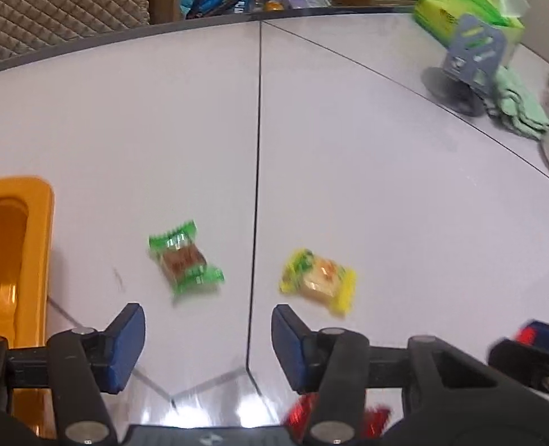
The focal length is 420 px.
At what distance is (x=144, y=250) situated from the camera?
251mm

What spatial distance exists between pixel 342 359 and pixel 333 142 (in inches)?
10.77

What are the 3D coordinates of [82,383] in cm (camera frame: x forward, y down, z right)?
(7.2, 3.2, -3.7)

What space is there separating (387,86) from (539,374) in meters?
0.342

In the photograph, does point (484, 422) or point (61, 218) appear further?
point (61, 218)

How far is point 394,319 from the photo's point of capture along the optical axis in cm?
25.9

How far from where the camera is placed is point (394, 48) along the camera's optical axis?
0.479 m

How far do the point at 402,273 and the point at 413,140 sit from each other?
5.81 inches

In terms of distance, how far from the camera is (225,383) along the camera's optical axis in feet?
0.705

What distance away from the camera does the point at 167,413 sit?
7.79 inches

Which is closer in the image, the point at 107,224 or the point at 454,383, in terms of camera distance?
the point at 454,383

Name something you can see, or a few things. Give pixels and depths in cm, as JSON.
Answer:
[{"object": "green candy", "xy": [186, 260], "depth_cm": 23.6}, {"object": "counter", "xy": [362, 148], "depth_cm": 34.9}, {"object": "yellow candy", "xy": [318, 280], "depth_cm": 25.0}]

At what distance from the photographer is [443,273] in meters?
0.289

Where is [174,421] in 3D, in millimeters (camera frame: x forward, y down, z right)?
(197, 104, -49)

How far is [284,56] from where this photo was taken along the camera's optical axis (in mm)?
412

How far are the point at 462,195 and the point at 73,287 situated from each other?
0.314 metres

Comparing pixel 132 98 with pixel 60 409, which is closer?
pixel 60 409

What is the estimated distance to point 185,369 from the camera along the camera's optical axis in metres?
0.214
